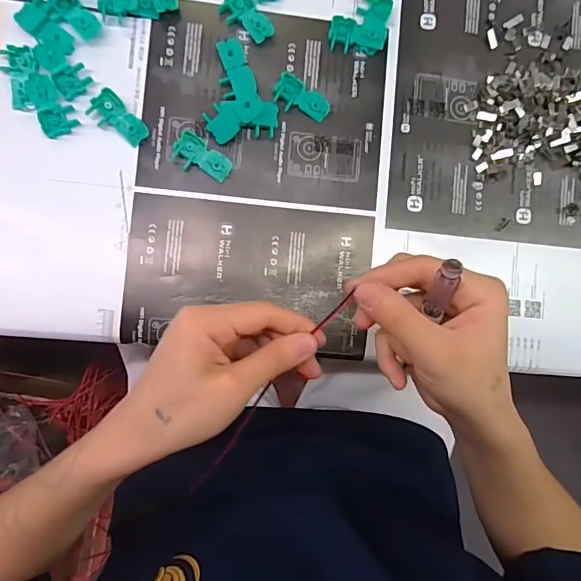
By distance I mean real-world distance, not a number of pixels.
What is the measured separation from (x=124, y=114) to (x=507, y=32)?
307mm

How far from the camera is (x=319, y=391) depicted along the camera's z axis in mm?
517

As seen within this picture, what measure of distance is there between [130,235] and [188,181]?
0.193 ft

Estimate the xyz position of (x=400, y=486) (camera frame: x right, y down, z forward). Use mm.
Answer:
(98, 175, 398)

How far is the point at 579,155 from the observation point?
13.98 inches

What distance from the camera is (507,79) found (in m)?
0.353

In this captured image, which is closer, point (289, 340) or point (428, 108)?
point (289, 340)

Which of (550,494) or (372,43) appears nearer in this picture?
(550,494)

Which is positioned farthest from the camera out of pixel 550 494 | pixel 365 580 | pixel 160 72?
pixel 160 72

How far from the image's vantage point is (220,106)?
323 mm

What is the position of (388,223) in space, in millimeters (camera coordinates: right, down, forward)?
(76, -52, 344)

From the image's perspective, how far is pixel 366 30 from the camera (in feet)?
1.117

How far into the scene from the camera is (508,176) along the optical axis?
355 millimetres

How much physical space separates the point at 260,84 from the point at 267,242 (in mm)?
120

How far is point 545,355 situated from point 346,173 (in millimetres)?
213

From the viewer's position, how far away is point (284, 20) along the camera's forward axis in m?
0.342

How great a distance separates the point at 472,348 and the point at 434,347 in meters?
0.023

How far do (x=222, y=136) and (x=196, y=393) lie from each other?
0.643 ft

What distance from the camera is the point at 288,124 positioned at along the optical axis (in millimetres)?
340

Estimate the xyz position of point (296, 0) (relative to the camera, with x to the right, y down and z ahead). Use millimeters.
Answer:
(4, -223, 343)

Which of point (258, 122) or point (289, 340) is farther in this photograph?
point (258, 122)

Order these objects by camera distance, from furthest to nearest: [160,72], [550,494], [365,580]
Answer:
[160,72] → [550,494] → [365,580]

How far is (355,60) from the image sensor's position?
34.7 cm
